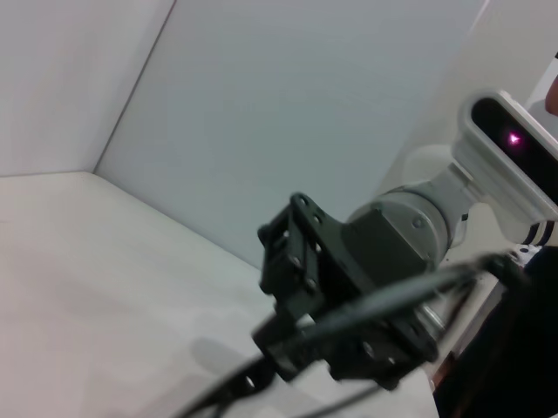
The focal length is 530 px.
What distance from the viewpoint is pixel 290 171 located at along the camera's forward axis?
0.773 m

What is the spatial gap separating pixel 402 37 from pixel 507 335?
0.579m

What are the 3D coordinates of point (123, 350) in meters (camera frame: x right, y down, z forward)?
(-0.121, 0.113, 0.432)

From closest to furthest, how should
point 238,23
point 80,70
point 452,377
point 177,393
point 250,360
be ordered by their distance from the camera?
point 177,393, point 250,360, point 80,70, point 238,23, point 452,377

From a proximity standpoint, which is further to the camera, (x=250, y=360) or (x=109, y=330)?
(x=250, y=360)

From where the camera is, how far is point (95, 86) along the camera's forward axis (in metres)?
0.695

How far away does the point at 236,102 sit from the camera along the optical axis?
0.772 meters

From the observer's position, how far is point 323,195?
0.771 meters

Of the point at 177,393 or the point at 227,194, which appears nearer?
the point at 177,393

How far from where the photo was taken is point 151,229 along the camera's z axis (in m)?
0.726

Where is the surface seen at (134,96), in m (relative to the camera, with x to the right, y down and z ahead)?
(-0.207, -0.173, 0.797)

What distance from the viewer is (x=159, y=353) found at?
17.87 inches

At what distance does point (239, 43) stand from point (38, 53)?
29.2cm

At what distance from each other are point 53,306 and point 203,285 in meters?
0.226

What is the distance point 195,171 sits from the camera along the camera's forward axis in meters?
0.798

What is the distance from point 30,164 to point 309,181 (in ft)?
1.209

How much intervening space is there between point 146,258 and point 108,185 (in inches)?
8.69

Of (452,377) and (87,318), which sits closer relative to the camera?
(87,318)

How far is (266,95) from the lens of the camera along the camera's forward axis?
0.763m

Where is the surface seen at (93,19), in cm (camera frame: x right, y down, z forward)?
(-20.5, -21.9, 61.1)

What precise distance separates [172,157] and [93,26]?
232 mm

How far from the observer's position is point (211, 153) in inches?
31.10

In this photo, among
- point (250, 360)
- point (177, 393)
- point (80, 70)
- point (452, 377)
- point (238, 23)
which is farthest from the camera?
point (452, 377)
